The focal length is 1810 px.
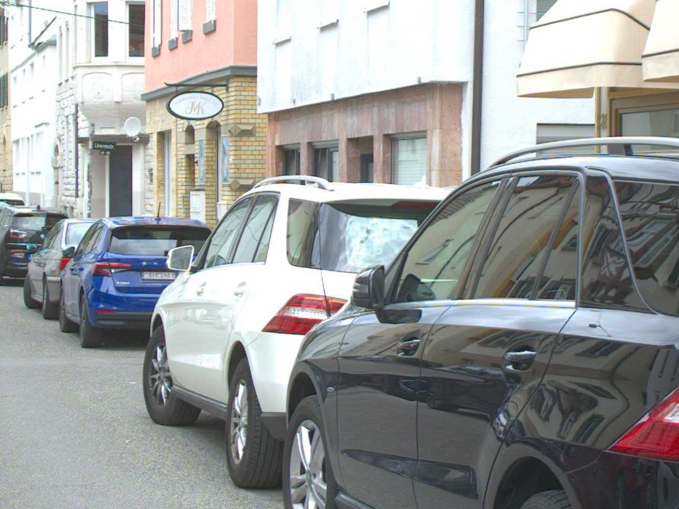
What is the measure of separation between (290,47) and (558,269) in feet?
71.2

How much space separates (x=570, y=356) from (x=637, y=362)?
433 millimetres

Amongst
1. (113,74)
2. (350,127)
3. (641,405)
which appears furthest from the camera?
(113,74)

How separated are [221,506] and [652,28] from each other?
5209mm

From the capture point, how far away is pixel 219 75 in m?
33.4

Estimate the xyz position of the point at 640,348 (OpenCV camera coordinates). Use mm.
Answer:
(773, 240, 4671)

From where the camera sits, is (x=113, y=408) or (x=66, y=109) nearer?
(x=113, y=408)

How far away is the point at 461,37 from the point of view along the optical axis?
19.5 metres

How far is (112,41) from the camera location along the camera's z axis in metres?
53.4

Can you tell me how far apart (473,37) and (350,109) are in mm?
4750

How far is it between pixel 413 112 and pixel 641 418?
16751mm

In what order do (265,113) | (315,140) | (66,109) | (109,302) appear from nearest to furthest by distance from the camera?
1. (109,302)
2. (315,140)
3. (265,113)
4. (66,109)

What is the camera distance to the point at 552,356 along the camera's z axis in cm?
528

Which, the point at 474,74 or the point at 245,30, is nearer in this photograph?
the point at 474,74

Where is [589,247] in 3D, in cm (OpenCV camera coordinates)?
(75, -2, 545)

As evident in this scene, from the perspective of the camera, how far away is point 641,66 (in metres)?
12.8

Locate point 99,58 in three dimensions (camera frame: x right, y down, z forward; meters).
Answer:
(-7.10, -5.76, 53.26)

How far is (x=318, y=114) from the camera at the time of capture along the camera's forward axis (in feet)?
84.5

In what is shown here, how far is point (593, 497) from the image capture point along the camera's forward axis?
478 centimetres

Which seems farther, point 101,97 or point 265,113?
point 101,97

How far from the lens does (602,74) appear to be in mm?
13028

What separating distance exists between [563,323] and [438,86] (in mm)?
14806

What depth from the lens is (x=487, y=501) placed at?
572cm
